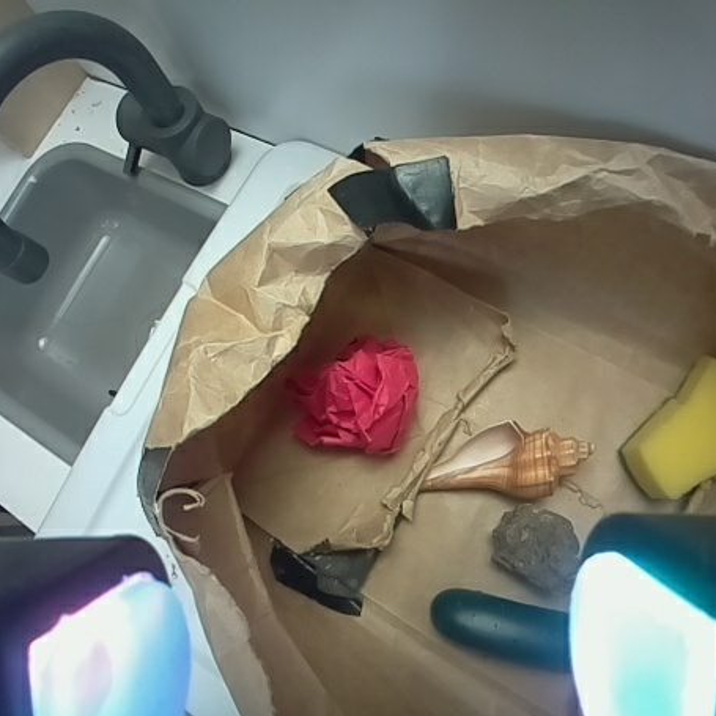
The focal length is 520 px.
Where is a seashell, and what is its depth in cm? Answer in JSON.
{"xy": [515, 463], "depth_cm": 21.2}
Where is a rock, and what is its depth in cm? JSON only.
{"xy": [535, 545], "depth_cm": 20.7}
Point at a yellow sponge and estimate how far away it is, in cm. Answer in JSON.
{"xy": [697, 430], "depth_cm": 20.4}
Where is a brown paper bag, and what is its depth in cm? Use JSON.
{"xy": [345, 236], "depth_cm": 15.8}
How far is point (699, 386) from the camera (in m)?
0.208
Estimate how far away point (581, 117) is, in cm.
18.4
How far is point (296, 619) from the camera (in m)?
0.239
